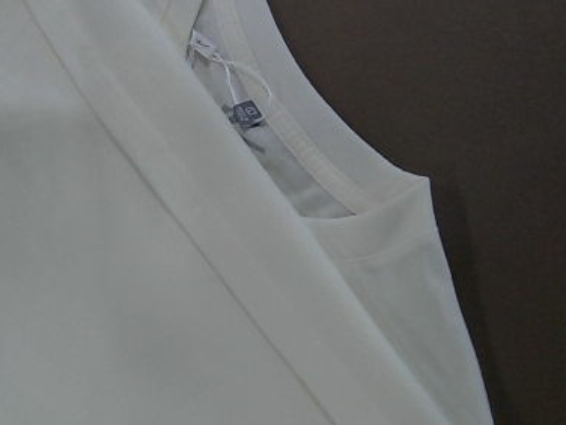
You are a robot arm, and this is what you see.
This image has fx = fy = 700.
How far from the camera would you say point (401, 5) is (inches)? 13.2 in
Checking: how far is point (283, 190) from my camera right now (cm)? 33.6 cm
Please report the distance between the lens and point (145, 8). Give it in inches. 14.7 in
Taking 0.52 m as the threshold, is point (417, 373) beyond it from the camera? Nope
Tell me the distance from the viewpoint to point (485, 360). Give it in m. 0.295 m
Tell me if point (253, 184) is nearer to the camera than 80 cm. Yep
